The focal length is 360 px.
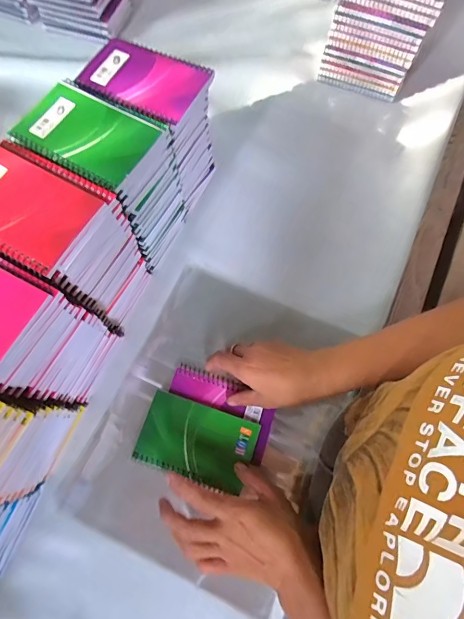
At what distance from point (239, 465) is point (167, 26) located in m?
0.769

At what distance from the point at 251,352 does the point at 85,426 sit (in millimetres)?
224

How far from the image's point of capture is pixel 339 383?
35.8cm

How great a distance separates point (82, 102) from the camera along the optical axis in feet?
1.199

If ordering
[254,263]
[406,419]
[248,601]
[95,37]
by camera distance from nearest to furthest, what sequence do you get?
[406,419], [248,601], [254,263], [95,37]

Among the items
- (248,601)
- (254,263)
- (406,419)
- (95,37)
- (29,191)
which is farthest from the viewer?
(95,37)

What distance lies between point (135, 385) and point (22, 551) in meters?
0.209

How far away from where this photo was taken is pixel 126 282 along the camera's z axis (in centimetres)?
42.9

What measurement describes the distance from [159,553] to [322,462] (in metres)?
0.199

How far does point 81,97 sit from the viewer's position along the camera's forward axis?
0.366m

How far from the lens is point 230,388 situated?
443 millimetres

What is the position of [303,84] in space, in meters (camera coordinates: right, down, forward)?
(0.119, -0.375, 0.604)

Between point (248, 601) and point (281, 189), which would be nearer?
point (248, 601)

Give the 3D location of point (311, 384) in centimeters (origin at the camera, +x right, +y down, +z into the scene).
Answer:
(8.1, 7.6, 36.5)

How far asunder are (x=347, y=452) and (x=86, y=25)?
0.763 metres

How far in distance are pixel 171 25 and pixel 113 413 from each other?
0.702 m

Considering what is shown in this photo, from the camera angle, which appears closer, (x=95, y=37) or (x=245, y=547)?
(x=245, y=547)

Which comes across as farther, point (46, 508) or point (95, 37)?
point (95, 37)

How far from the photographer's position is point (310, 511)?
1.196 ft

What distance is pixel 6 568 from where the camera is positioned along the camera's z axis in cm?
38.8

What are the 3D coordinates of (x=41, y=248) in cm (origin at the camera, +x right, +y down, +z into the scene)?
(-15.8, -5.0, 30.1)

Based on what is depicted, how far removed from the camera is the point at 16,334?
0.281m

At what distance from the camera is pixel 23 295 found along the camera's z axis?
29.0 cm
